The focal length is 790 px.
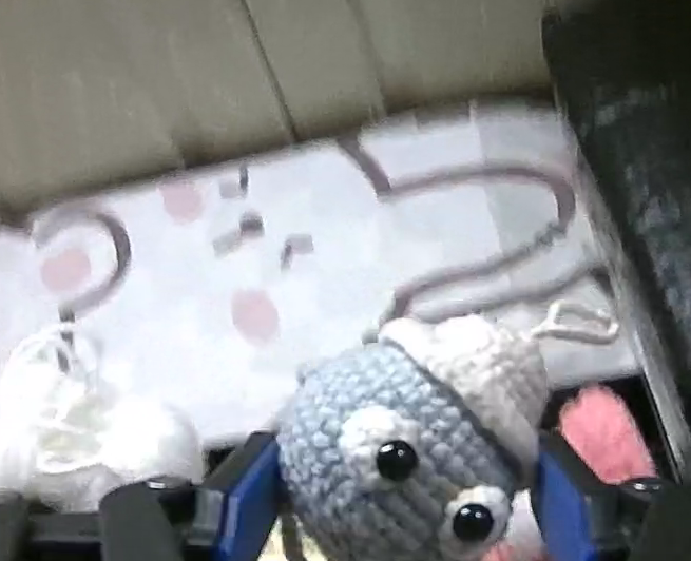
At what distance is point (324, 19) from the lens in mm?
505

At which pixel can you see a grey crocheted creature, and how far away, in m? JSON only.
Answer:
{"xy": [396, 474], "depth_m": 0.120}

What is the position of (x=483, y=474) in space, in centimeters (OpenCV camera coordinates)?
(2.2, 3.1, 12.1)

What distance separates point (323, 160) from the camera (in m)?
0.550

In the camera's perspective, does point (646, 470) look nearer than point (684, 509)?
No

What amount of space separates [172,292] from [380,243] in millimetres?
141

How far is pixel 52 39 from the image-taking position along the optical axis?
0.508 metres

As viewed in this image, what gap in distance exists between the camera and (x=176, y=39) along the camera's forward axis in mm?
513

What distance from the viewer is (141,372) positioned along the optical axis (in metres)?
0.469

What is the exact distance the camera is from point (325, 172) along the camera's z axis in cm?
54.1

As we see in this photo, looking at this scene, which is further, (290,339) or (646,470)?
(290,339)

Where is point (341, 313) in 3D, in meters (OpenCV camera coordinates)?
(-0.003, 0.019, 0.459)

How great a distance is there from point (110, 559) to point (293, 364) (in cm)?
36.4

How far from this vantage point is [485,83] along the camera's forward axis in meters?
0.540

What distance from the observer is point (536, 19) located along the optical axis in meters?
0.500

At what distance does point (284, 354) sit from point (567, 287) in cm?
16.5

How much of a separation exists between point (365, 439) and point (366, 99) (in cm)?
46.0

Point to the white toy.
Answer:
[78,430]

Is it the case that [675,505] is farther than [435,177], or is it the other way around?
[435,177]
